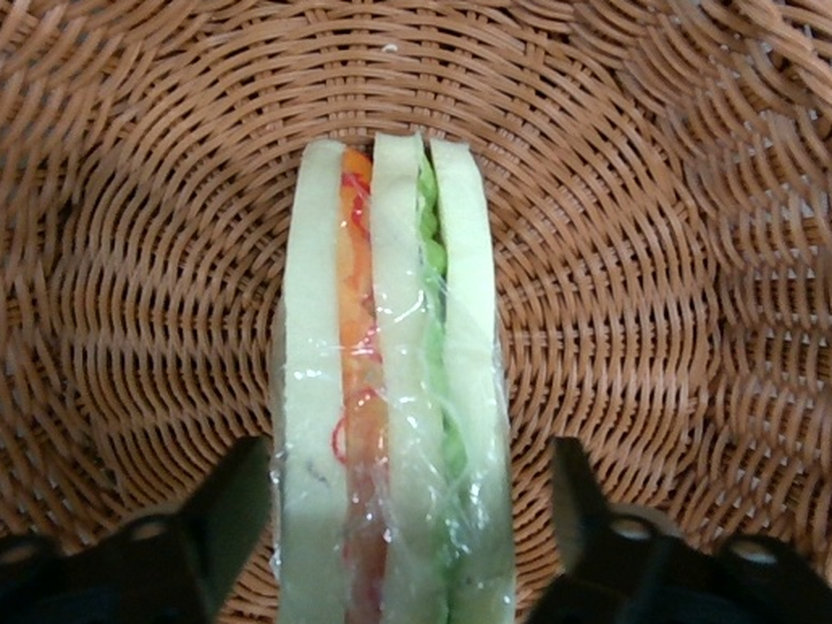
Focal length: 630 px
(1) What lateral correction lines the TCP up with the basket at pixel (713, 188)?
Solution: right by 0.086 metres
(2) From what the wrist cam shows, up or down to be dead-on the basket at pixel (713, 188)?
Solution: up
(3) what is distance of the basket at pixel (713, 188) to the camera
Solution: around 0.183 metres
